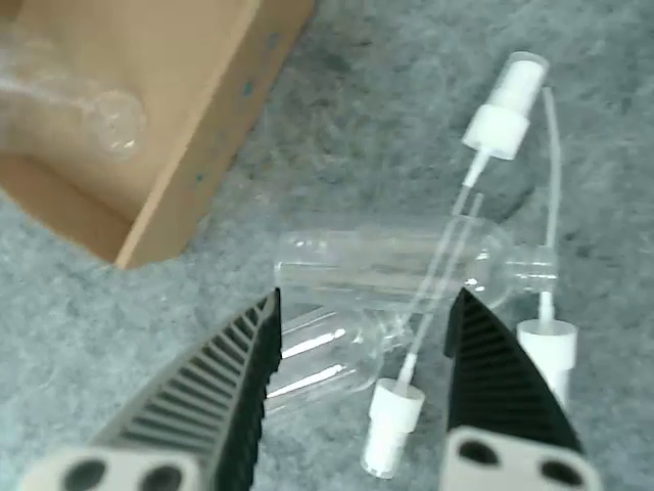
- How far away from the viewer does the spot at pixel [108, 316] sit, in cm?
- 26.8 centimetres
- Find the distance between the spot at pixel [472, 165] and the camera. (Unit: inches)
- 8.6 inches
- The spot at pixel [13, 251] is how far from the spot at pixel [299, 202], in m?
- 0.182 metres
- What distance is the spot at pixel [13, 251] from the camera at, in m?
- 0.281 metres
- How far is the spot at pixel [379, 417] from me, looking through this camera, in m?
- 0.225 metres
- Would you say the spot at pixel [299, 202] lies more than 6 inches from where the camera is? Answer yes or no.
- yes
